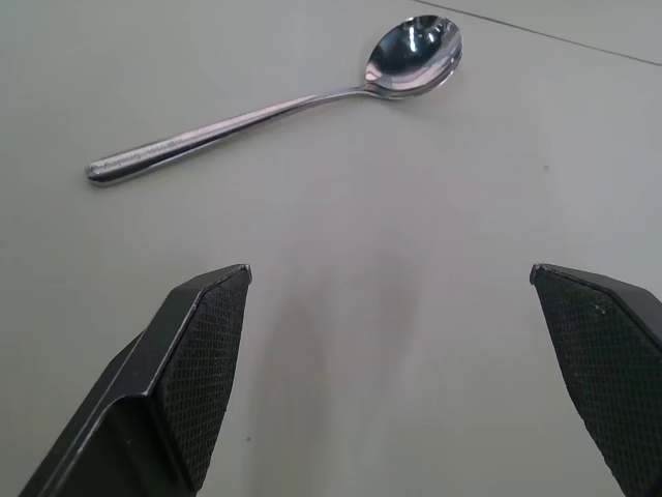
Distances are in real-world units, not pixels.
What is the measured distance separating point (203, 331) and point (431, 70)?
0.512 feet

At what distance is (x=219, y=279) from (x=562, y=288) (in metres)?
0.074

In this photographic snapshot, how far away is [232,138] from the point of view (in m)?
0.164

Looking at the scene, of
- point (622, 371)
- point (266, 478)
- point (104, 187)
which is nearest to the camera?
point (622, 371)

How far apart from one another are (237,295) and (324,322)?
4.5 centimetres

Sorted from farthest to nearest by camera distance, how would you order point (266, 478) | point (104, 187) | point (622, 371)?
point (104, 187), point (266, 478), point (622, 371)

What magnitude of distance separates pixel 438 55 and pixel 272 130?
0.080 m

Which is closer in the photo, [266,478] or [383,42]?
[266,478]

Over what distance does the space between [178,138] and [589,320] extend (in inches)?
5.79

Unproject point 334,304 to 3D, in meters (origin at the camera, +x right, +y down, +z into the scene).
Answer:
(0.003, 0.019, 0.136)

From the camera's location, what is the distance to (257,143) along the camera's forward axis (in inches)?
6.49

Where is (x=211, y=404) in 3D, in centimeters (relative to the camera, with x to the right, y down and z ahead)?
(-2.1, 2.8, 7.4)

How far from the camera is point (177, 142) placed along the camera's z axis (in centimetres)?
15.8

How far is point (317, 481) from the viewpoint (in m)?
0.106

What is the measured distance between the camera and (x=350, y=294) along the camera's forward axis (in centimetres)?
13.9

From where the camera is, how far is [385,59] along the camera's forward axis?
178 mm

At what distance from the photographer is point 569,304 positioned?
0.282ft

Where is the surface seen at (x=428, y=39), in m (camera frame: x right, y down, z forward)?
(0.045, -0.091, 0.178)

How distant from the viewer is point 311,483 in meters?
0.106

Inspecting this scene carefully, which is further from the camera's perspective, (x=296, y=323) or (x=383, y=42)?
(x=383, y=42)

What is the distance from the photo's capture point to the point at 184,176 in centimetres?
15.3

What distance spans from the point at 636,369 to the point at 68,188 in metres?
0.167

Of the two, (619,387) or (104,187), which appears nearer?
(619,387)
